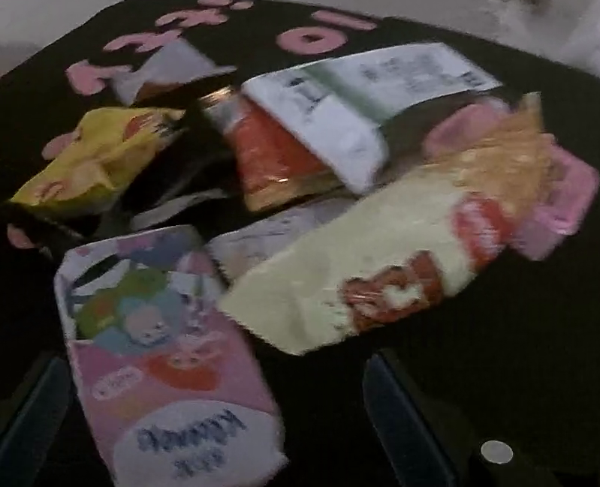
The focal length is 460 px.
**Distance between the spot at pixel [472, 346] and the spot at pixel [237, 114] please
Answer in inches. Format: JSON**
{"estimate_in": 6.2}

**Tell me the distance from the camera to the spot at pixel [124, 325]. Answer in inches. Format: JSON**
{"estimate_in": 6.4}

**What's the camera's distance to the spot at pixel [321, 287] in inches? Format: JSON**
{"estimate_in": 6.5}

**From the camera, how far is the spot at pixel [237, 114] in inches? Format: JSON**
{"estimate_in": 9.1}

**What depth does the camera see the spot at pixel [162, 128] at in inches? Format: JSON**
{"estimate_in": 9.1}

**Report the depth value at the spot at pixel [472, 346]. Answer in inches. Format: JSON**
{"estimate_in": 7.1}

